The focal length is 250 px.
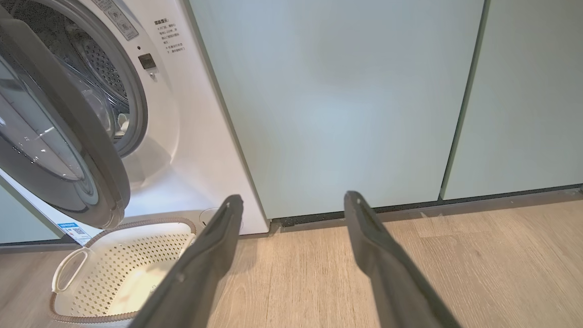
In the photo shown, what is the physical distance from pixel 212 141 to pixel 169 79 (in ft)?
0.433

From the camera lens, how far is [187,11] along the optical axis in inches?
14.04

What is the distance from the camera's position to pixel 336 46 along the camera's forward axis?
0.380 metres

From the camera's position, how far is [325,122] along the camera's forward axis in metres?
0.456

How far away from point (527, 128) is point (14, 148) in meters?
1.033

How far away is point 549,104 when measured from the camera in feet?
1.406

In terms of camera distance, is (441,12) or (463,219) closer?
(441,12)

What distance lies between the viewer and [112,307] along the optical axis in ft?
1.912

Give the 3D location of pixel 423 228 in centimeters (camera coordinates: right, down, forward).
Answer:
(33.6, 16.4, 61.9)

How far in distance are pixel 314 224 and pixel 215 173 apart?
12.20 inches

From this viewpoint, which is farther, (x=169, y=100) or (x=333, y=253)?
(x=333, y=253)

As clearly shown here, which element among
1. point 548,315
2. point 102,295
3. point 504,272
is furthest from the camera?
point 102,295

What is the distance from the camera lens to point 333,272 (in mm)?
564

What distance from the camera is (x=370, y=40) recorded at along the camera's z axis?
374mm

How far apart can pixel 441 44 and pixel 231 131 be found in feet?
1.262

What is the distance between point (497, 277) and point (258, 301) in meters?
0.509

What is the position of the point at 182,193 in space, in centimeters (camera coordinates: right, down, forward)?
(-25.7, 6.9, 57.6)

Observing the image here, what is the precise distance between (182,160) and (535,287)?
756mm

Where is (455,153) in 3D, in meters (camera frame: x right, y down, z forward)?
(0.333, -0.020, 0.495)

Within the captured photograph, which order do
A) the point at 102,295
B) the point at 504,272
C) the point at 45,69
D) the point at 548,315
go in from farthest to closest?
1. the point at 102,295
2. the point at 504,272
3. the point at 548,315
4. the point at 45,69

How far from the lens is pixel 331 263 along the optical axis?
583 mm

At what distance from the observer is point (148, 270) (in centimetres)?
66.0

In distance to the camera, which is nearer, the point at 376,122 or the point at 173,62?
the point at 173,62
